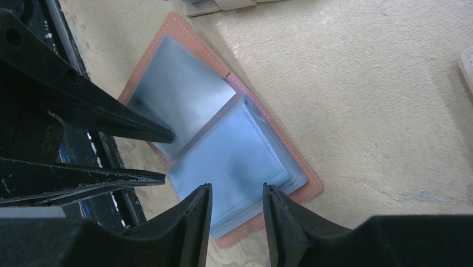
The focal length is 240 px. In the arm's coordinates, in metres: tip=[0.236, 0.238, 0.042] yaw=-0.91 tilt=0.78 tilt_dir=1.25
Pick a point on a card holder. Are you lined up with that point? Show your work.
Card holder: pixel (298, 181)
Where the gripper would land if lowered straight down: (249, 187)
Error right in the picture ≈ 0.031 m
Error up in the picture ≈ 0.007 m
Picture right, in the arm's axes = (cos(yaw), sin(yaw)) = (cos(-0.91), sin(-0.91)) = (0.614, -0.790)
Picture up, in the arm's axes = (-sin(yaw), cos(yaw)) = (0.790, 0.614)
Move = error right × picture right + error up × picture up = 0.031 × (0.614, -0.790) + 0.007 × (0.790, 0.614) = (0.025, -0.020) m
Goal = tip + move = (0.236, 0.238) + (0.025, -0.020) = (0.261, 0.218) m
Length of the move = √(0.025² + (-0.020)²) = 0.032 m
Lined up (within 0.02 m)? 0.032 ≥ 0.02, so no
